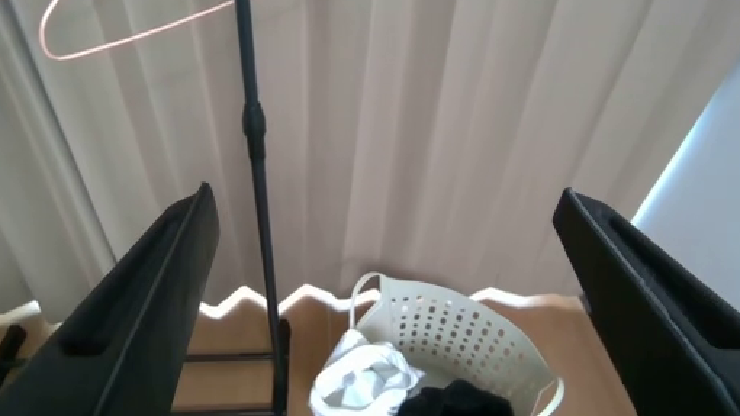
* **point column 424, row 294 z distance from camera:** 1.181 m
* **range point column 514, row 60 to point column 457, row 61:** 0.121 m
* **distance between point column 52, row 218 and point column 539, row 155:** 1.217 m
